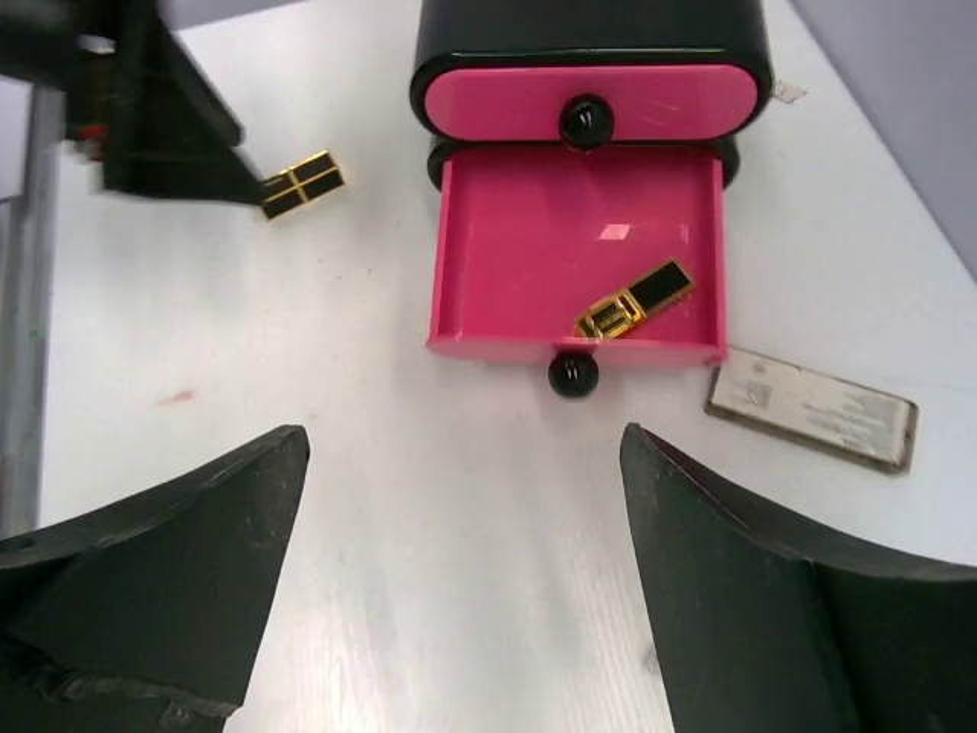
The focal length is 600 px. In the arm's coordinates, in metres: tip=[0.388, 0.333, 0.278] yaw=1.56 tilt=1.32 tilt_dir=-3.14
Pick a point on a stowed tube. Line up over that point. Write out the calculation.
Stowed tube: pixel (634, 300)
Where the gripper would land: (497, 569)
Offset right in the image ≈ 0.086 m
Offset up in the image ≈ 0.147 m
Image right, in the arm's axes = (cos(yaw), sin(yaw)) = (cos(1.56), sin(1.56)) = (0.011, 1.000)
Image up, in the arm's axes = (-sin(yaw), cos(yaw)) = (-1.000, 0.011)
Move = offset right × image right + offset up × image up = 0.086 × (0.011, 1.000) + 0.147 × (-1.000, 0.011) = (-0.146, 0.088) m
Target = tip + move = (0.388, 0.333) + (-0.146, 0.088) = (0.242, 0.421) m
Distance to move = √((-0.146)² + 0.088²) = 0.170 m
Lined up already (within 0.02 m)? 0.170 ≥ 0.02, so no
